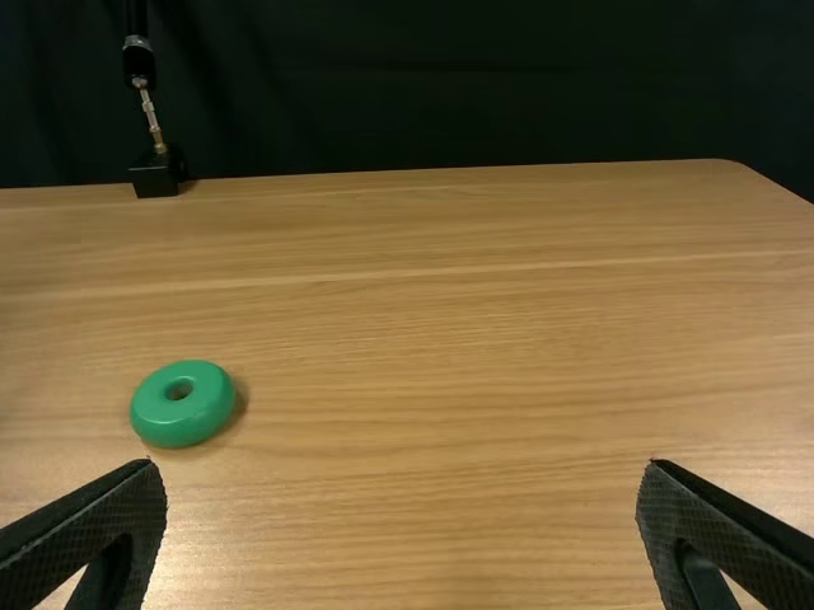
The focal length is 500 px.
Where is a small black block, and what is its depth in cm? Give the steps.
Location: (157, 174)
Endpoints: (131, 179), (185, 167)
Size in the image = √((185 − 131)² + (179 − 167)²) = 55 px
True size ≈ 6.4 cm
Depth = focal length × true size ÷ size in the image = 500 × 6.4 ÷ 55 = 58.2 cm
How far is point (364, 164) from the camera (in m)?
0.699
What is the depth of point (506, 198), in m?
0.533
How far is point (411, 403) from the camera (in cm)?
30.2
